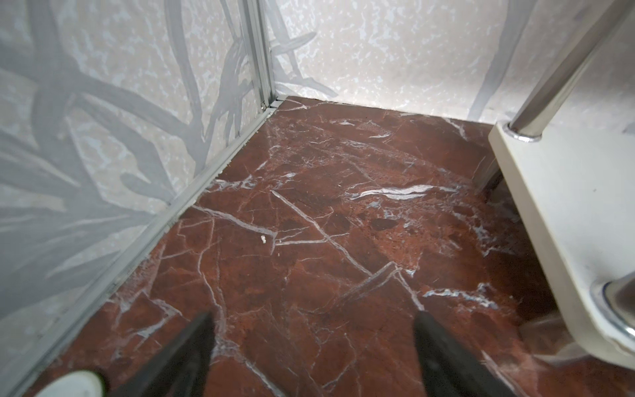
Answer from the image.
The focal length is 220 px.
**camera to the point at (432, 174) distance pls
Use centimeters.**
About 27.4 cm.

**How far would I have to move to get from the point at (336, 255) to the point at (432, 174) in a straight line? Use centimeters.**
Around 16.2 cm.

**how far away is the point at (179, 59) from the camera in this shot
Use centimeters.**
That's 29.0 cm.

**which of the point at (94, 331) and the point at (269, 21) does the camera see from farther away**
That would be the point at (269, 21).

